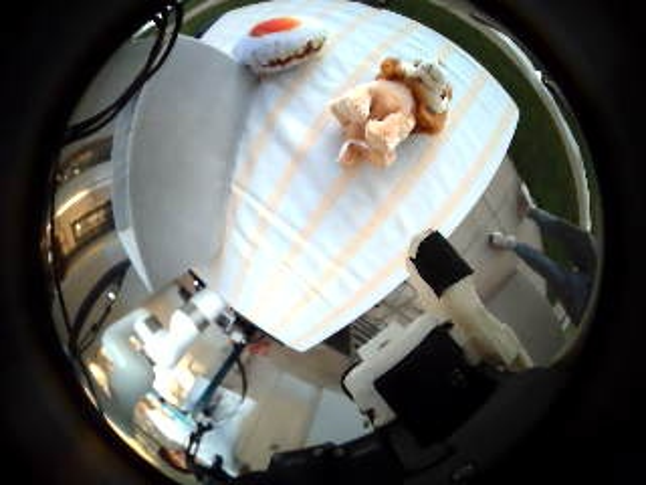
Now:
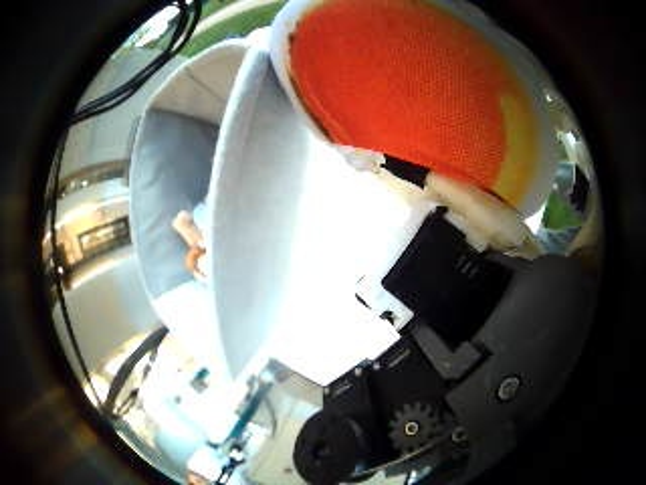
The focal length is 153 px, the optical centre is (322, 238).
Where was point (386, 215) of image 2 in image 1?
[291, 120]
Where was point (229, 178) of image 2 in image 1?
moved
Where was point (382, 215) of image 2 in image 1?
[287, 120]
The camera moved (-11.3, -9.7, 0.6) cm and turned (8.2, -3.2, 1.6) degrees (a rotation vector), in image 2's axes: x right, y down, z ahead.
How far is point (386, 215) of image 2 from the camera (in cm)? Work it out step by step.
In image 1: (291, 120)
Lens distortion: too large to triangulate
Estimated depth ≈ 18.0 cm
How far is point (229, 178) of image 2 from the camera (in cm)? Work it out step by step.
In image 1: it moved, so can't triangulate
Estimated depth ≈ 5.2 cm
